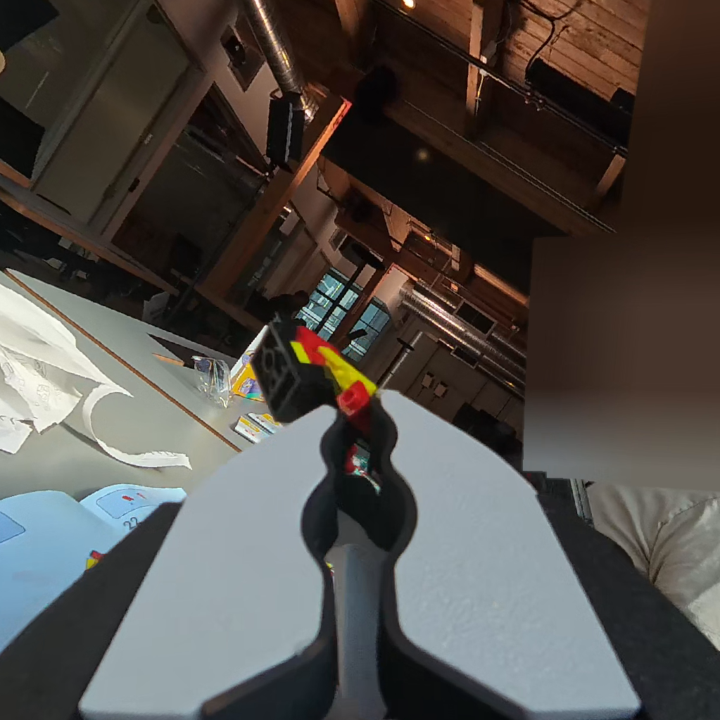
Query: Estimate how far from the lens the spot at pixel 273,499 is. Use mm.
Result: The depth is 91 mm.
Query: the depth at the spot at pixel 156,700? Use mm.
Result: Estimated at 58 mm.
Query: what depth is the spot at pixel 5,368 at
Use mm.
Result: I'd say 365 mm.
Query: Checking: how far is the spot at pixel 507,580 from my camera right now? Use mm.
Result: That's 75 mm.
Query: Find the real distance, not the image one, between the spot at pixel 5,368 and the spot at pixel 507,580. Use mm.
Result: I'd say 381 mm.
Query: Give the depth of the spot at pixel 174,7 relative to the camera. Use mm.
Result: About 5244 mm from the camera.
